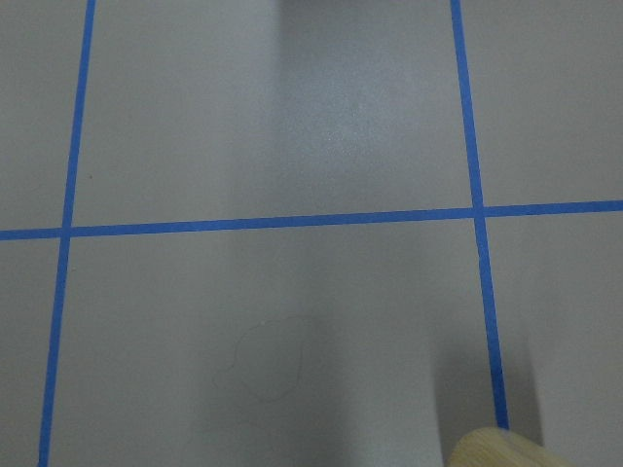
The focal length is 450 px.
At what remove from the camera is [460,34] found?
458 millimetres

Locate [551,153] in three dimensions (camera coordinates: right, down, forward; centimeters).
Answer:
(22.4, -7.4, 42.3)

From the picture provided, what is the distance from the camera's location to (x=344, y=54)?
464 mm

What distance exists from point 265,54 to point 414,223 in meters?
0.235

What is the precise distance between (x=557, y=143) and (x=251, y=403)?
370mm

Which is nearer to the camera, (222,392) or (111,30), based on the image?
(222,392)

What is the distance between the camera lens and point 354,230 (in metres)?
0.423

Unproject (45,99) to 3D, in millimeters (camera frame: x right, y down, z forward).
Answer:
(-288, -143, 483)

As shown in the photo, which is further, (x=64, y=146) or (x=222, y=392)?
(x=64, y=146)

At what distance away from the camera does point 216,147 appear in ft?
1.489

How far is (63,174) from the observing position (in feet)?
1.516

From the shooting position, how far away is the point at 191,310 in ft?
1.379

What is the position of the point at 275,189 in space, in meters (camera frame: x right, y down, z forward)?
(-0.036, -0.042, 0.439)

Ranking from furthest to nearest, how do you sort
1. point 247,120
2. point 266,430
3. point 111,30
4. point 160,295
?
point 111,30 → point 247,120 → point 160,295 → point 266,430

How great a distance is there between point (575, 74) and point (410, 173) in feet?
0.625

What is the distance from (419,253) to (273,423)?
199 mm

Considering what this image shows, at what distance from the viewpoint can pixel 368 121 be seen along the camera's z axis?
44.6cm

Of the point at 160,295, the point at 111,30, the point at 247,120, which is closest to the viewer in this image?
the point at 160,295

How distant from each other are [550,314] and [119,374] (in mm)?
390

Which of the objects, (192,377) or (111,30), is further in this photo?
(111,30)

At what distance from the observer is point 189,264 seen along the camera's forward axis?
0.430m

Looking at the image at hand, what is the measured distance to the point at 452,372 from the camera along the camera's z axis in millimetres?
389

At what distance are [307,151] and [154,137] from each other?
6.26 inches
